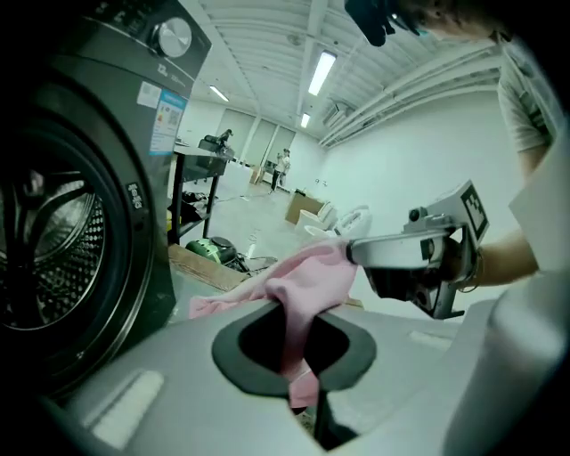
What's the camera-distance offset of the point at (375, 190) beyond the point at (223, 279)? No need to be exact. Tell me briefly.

84 cm farther.

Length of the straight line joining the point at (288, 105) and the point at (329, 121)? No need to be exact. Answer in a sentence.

My estimate is 131 cm.

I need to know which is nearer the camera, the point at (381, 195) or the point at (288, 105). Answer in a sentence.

That's the point at (381, 195).

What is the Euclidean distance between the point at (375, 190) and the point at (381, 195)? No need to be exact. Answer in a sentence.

It's about 18 cm.

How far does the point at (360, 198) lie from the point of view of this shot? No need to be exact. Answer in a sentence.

It's about 179 cm away.

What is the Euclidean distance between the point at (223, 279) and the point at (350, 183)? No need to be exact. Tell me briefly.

Roughly 242 cm in a straight line.

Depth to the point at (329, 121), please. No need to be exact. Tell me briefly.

271 cm from the camera.

